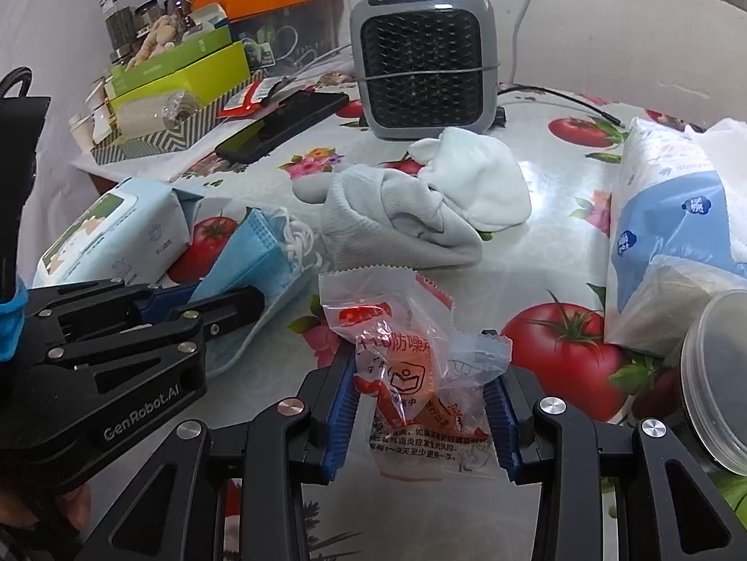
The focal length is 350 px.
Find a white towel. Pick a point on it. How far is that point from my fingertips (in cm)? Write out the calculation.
Where the fingertips would meet: pixel (419, 348), depth ≈ 12.9 cm
White towel: pixel (477, 174), depth ≈ 18.5 cm
Ahead = object depth - fingertip depth = 18.5 - 12.9 = 5.6 cm
Right of the fingertips ≈ 3.2 cm
Down from the fingertips ≈ -7.9 cm
Total distance = sqrt(ahead^2 + right^2 + down^2) = sqrt(5.6^2 + 3.2^2 + (-7.9)^2) = 10.2 cm
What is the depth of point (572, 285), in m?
0.171
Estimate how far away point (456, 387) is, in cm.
9.3
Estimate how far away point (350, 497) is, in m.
0.108
